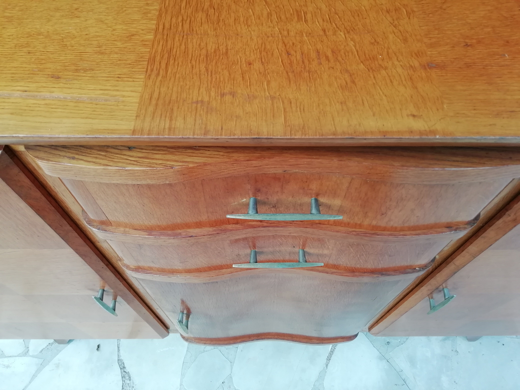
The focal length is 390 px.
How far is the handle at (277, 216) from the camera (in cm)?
42.2
